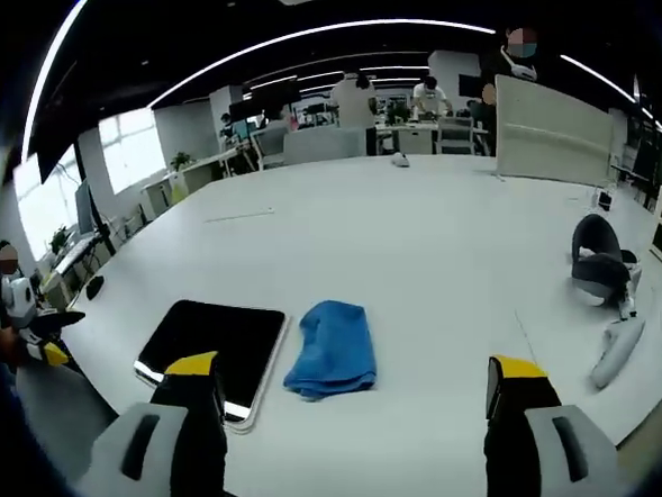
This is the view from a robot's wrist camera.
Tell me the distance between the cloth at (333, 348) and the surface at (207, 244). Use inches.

17.8 in

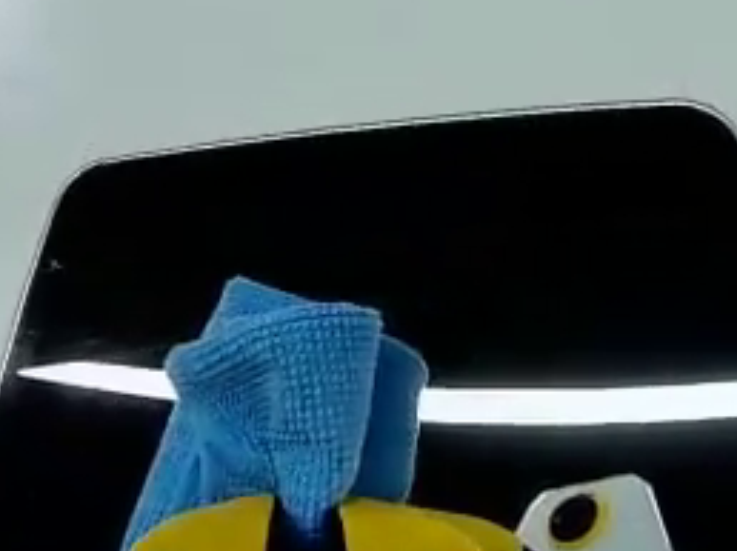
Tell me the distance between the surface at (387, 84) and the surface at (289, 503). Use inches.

5.2 in

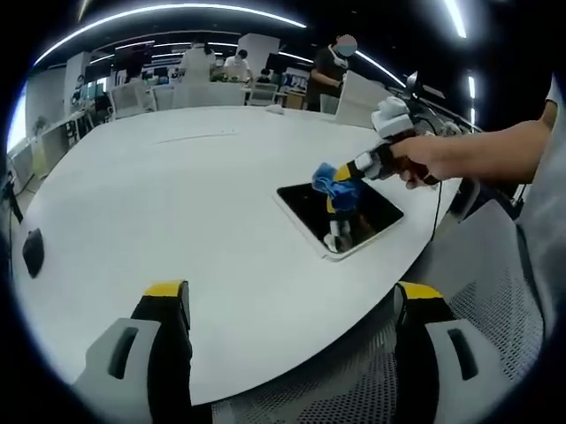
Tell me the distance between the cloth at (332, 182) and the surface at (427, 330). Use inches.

12.5 in

